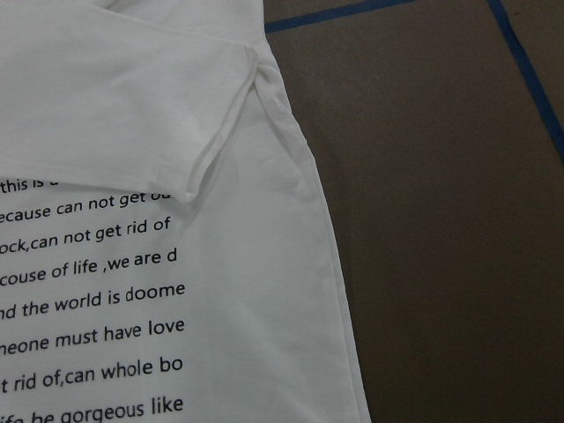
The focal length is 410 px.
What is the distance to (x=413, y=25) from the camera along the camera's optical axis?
0.314m

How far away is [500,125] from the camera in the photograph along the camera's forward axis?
11.09 inches

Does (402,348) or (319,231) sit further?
(319,231)

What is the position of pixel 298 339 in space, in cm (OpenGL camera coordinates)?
(0.9, -7.8, -24.6)

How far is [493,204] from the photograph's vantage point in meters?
0.264

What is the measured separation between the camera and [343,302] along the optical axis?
251 mm

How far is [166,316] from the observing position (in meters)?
0.253

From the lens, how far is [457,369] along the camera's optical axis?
23.5 centimetres

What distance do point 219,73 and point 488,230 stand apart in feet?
0.726

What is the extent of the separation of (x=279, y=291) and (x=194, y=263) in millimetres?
59

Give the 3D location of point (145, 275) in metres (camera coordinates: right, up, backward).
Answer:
(-0.088, -0.042, -0.261)

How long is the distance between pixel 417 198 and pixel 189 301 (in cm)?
16.2

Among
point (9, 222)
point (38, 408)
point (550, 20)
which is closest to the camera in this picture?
point (38, 408)

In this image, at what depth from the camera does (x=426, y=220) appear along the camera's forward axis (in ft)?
0.866

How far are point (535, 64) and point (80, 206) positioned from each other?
0.339 metres

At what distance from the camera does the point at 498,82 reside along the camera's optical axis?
0.293 m

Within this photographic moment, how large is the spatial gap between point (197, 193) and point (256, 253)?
2.32 inches

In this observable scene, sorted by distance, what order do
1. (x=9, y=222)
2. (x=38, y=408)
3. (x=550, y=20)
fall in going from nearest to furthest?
(x=38, y=408), (x=9, y=222), (x=550, y=20)

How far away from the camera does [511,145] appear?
0.276 metres

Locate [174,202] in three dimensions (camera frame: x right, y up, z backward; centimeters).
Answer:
(-7.3, 0.5, -27.6)

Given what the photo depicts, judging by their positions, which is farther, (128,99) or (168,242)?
(128,99)

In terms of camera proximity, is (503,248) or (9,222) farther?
(9,222)

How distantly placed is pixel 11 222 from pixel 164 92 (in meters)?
0.141
